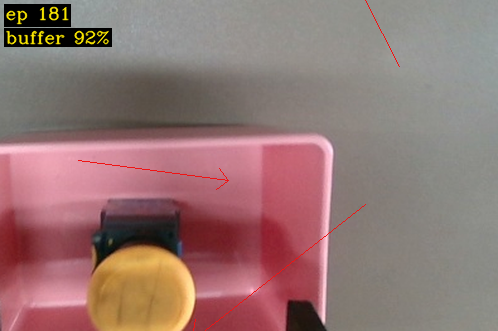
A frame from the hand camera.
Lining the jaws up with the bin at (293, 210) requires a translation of 0.062 meters right and 0.020 meters up.
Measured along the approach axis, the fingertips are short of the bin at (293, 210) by 0.056 meters.
